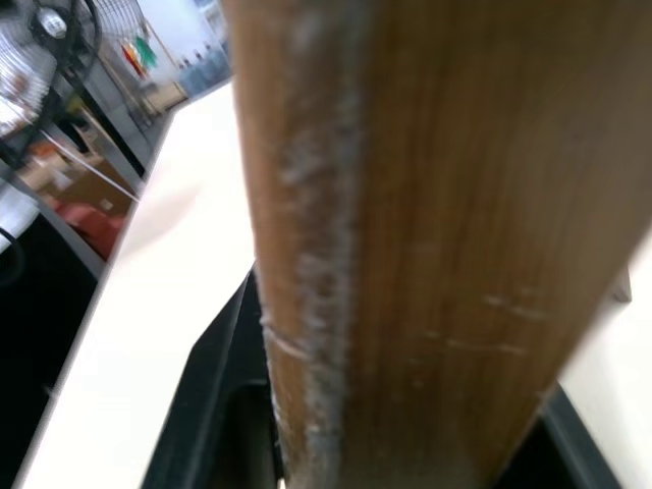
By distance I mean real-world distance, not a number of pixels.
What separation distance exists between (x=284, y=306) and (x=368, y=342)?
0.013m

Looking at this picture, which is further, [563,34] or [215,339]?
[215,339]

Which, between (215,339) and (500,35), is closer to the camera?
(500,35)

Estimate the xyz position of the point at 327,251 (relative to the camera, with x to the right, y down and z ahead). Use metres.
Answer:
(0.001, 0.001, 0.050)

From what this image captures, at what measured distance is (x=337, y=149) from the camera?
0.044m

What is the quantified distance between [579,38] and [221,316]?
6.3cm

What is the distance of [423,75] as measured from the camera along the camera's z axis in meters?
0.040

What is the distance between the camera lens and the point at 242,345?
6.5 centimetres

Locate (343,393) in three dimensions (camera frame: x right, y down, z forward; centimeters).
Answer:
(0.3, 2.2, 6.0)

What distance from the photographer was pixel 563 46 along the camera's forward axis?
0.124ft

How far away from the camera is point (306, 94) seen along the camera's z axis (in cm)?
4.2

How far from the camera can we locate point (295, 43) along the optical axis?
0.130ft

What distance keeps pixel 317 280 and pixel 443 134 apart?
2.3cm

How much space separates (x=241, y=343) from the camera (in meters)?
0.065

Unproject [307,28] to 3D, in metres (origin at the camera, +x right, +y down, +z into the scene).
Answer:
(-0.001, -0.021, 0.039)

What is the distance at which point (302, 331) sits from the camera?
0.184 feet

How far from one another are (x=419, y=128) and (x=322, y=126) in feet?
0.034

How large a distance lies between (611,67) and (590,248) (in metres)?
0.020

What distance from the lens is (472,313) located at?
0.052 meters
